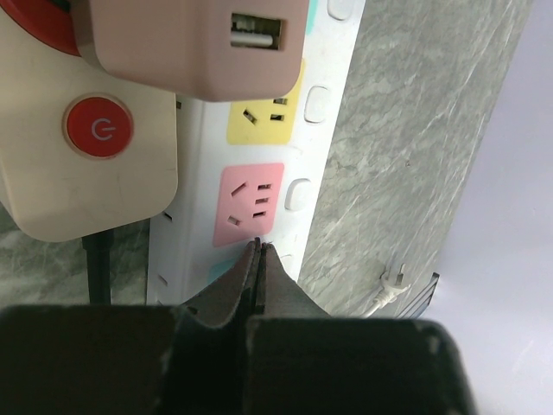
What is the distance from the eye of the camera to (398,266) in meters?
0.411

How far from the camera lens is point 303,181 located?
157 millimetres

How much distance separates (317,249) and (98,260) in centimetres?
17.2

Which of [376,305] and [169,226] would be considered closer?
[169,226]

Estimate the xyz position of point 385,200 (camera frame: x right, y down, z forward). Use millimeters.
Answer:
(104, -9, 319)

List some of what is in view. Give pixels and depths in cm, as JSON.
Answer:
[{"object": "pink socket", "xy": [249, 206], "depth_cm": 14.0}]

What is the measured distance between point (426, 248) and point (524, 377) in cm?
32.8

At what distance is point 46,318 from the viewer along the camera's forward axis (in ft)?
0.109

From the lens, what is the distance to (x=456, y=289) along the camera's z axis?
24.66 inches

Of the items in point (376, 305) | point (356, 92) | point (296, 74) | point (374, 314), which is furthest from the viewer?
point (374, 314)

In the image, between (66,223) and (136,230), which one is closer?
(66,223)

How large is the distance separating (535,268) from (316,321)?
639 millimetres

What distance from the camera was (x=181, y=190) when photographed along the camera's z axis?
0.391 ft

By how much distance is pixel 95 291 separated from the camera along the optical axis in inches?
4.76

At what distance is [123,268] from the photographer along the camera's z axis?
5.65 inches

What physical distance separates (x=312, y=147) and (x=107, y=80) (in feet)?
0.296

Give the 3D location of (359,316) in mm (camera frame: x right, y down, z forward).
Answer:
(96, 122, 388)

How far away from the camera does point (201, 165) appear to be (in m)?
0.116
